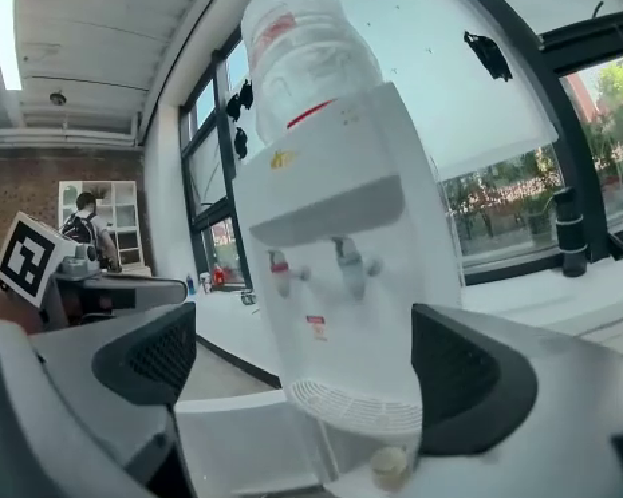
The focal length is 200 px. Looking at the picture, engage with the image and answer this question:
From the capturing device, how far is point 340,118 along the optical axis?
189mm

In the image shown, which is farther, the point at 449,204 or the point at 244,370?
the point at 244,370

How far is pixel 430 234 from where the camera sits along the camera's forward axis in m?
0.172

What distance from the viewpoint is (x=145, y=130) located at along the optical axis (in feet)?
7.235

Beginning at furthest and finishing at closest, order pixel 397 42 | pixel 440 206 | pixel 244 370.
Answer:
pixel 244 370 → pixel 397 42 → pixel 440 206

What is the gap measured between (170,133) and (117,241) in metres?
1.642

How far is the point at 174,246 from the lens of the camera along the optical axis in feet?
6.342

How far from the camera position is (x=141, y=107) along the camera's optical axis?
193.0 cm

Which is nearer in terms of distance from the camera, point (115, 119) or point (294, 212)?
point (294, 212)

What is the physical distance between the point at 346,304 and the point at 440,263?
0.466ft

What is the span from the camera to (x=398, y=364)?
9.63 inches

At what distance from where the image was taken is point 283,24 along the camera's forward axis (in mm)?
231

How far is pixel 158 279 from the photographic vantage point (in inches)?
7.25

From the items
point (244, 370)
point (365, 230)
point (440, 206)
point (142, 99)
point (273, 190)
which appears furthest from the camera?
point (142, 99)

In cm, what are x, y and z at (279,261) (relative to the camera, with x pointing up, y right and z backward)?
(-1.8, -4.4, -27.5)

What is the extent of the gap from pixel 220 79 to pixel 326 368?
2120 mm

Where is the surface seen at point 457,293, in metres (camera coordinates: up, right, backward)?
(-0.045, 0.134, -0.169)

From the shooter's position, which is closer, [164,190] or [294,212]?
[294,212]

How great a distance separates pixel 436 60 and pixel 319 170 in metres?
0.873

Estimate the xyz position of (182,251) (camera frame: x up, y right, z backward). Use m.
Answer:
(-0.064, -1.404, -1.986)

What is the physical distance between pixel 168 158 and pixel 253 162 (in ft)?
7.829

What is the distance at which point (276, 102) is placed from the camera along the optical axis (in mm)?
301

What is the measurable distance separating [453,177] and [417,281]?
67.1 cm
